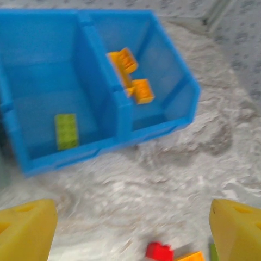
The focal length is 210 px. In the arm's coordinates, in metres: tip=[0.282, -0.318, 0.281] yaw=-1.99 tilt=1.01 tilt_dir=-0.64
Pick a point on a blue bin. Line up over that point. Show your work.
Blue bin: pixel (70, 155)
Spot straight below the gripper: (72, 240)
Offset right in the picture: about -0.023 m
Offset up in the picture: about 0.107 m
Picture right, in the arm's axes = (cos(yaw), sin(yaw)) = (cos(-1.99), sin(-1.99)) = (-0.407, -0.913)
Picture up, in the arm's axes = (-sin(yaw), cos(yaw)) = (0.913, -0.407)
Move = offset right * picture right + offset up * picture up = -0.023 * (-0.407, -0.913) + 0.107 * (0.913, -0.407) = (0.107, -0.023) m
Target = tip + move = (0.282, -0.318) + (0.107, -0.023) = (0.389, -0.341) m
Distance to move = sqrt(0.107^2 + (-0.023)^2) = 0.109 m
Already lined up (within 0.02 m)? 0.109 >= 0.02, so no
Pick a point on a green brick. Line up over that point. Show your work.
Green brick: pixel (66, 131)
Spot straight below the gripper: (72, 240)
Offset right in the picture: about -0.034 m
Offset up in the picture: about 0.161 m
Picture right, in the arm's axes = (cos(yaw), sin(yaw)) = (cos(-1.99), sin(-1.99)) = (-0.407, -0.913)
Picture up, in the arm's axes = (-sin(yaw), cos(yaw)) = (0.913, -0.407)
Move = offset right * picture right + offset up * picture up = -0.034 * (-0.407, -0.913) + 0.161 * (0.913, -0.407) = (0.161, -0.034) m
Target = tip + move = (0.282, -0.318) + (0.161, -0.034) = (0.443, -0.352) m
Distance to move = sqrt(0.161^2 + (-0.034)^2) = 0.165 m
Already lined up (within 0.02 m)? 0.165 >= 0.02, so no
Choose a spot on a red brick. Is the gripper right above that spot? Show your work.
Red brick: pixel (158, 251)
Spot straight below the gripper: (72, 240)
Offset right in the picture: about 0.122 m
Offset up in the picture: about -0.013 m
Picture right, in the arm's axes = (cos(yaw), sin(yaw)) = (cos(-1.99), sin(-1.99)) = (-0.407, -0.913)
Picture up, in the arm's axes = (-sin(yaw), cos(yaw)) = (0.913, -0.407)
Move = offset right * picture right + offset up * picture up = 0.122 * (-0.407, -0.913) + (-0.013) * (0.913, -0.407) = (-0.062, -0.106) m
Target = tip + move = (0.282, -0.318) + (-0.062, -0.106) = (0.220, -0.424) m
Distance to move = sqrt((-0.062)^2 + (-0.106)^2) = 0.123 m
Lined up (within 0.02 m)? 0.123 >= 0.02, so no
